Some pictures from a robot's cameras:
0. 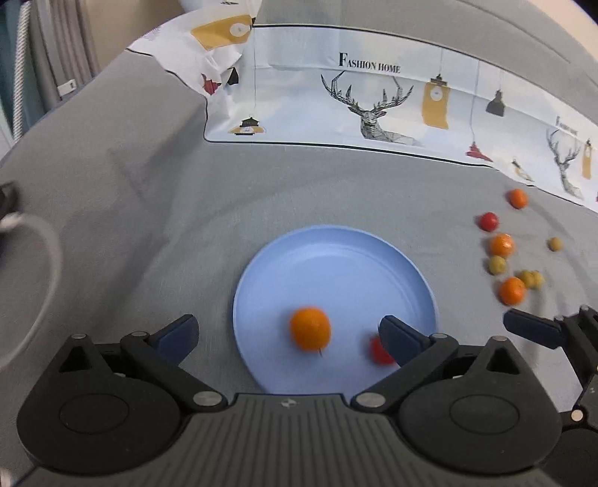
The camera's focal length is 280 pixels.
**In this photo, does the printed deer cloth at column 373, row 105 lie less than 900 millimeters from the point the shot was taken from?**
yes

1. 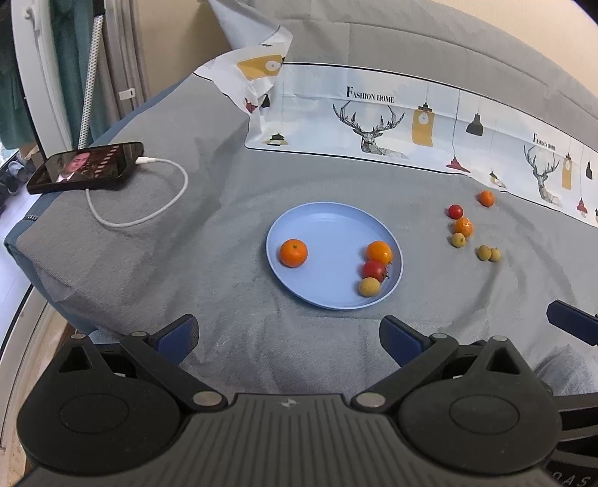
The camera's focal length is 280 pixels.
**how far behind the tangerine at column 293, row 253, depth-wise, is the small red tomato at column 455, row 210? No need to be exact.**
110 millimeters

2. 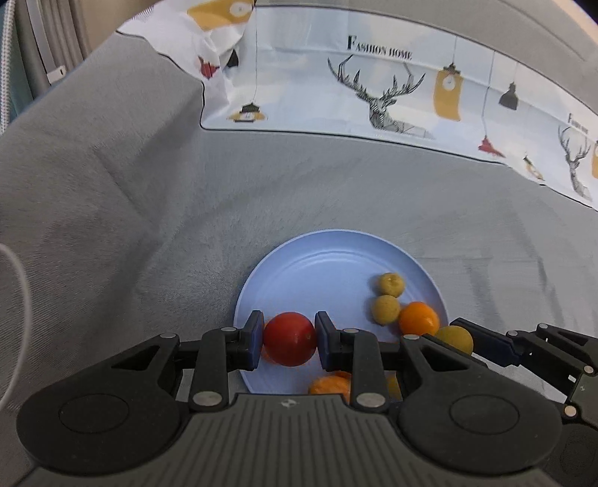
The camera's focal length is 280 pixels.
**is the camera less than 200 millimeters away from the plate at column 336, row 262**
no

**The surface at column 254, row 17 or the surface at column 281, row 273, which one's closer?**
the surface at column 281, row 273

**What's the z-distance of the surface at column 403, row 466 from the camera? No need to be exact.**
38 millimeters

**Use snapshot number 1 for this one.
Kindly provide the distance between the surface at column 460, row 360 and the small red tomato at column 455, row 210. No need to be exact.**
498 millimeters

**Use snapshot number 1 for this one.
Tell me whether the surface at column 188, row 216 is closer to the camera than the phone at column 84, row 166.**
no

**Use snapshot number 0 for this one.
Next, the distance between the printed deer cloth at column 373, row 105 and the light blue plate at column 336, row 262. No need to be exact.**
395 millimeters

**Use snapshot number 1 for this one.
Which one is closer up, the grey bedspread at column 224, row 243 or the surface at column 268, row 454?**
the surface at column 268, row 454

